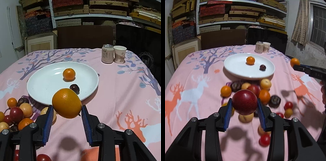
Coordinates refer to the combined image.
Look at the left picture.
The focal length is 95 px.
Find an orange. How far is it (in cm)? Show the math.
Pixel: (67, 103)
Edges: (57, 91), (76, 116)
Span in the image = sqrt((76 - 57)**2 + (116 - 91)**2) = 31 px
Actual span ~ 3.9 cm
Depth = focal length * actual span / span in the image = 95 * 3.9 / 31 = 12.0 cm
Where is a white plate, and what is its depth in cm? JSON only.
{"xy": [43, 85], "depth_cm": 35.9}
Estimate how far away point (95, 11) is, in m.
0.978
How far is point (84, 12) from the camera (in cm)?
103.3
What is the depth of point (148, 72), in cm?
33.3
